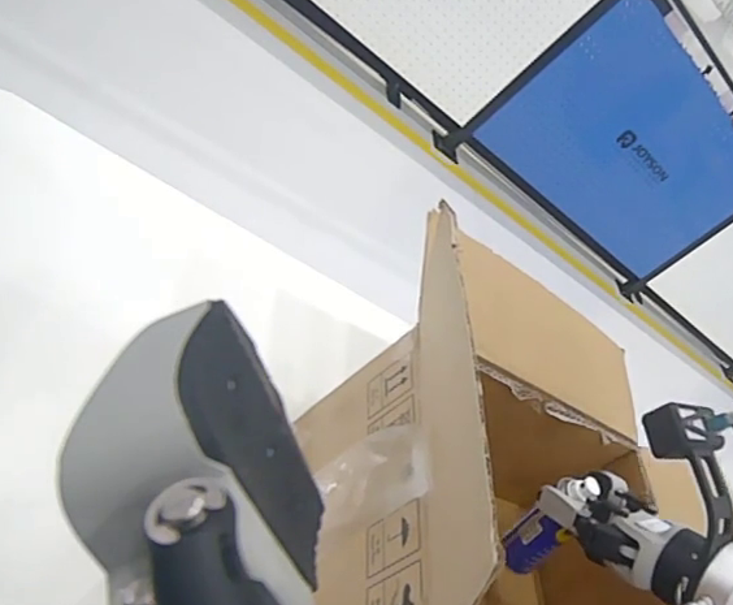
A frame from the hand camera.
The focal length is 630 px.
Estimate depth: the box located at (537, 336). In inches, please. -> 21.9
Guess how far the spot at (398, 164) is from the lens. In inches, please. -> 93.7
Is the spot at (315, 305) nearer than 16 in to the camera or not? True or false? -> false
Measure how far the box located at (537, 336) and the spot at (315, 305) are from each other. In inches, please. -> 9.2
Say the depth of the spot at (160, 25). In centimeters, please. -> 190.8
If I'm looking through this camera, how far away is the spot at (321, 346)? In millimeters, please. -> 636
